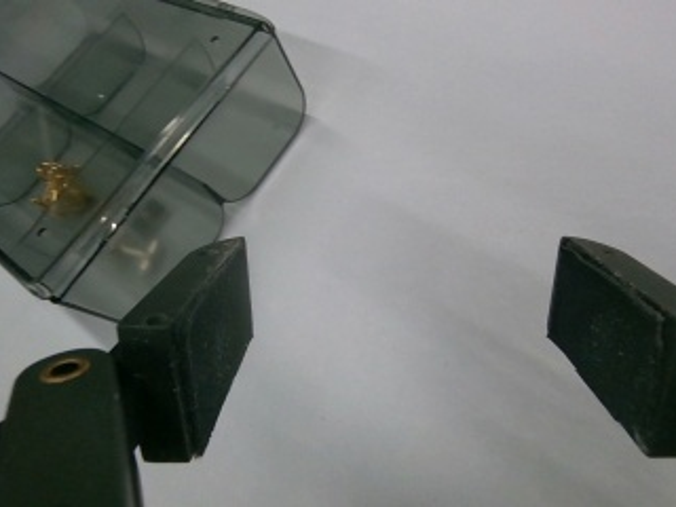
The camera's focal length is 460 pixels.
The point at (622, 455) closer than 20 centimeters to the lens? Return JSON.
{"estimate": true}
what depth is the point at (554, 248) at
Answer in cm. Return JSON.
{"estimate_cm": 15.2}
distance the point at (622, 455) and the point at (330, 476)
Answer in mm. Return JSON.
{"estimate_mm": 87}
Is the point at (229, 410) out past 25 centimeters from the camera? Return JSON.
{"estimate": false}
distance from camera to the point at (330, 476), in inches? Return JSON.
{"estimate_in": 5.8}
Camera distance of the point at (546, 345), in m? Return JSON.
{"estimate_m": 0.140}
